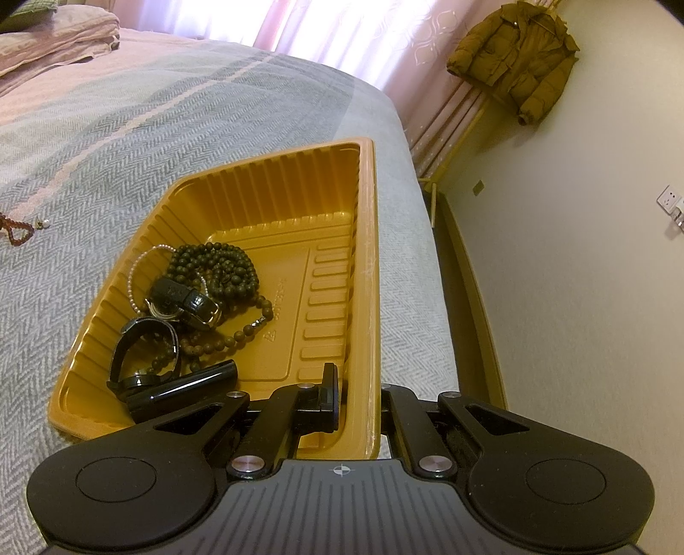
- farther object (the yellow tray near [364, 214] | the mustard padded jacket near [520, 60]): the mustard padded jacket
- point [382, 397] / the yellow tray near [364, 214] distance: 9.8 centimeters
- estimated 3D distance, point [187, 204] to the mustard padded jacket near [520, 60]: 169.9 centimeters
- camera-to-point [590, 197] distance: 92.1 centimeters
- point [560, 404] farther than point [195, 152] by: 48.8 centimeters
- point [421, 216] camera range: 50.9 centimeters
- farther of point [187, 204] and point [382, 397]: point [187, 204]
